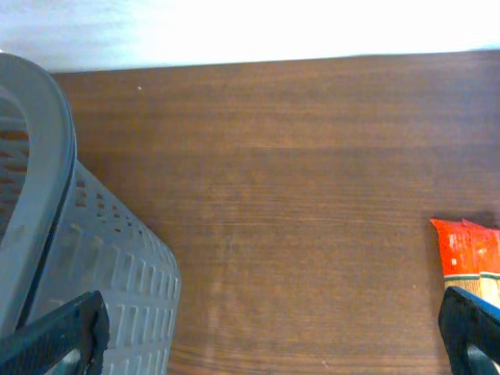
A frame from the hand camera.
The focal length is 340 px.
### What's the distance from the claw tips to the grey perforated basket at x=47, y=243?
Something like 0.107 m.

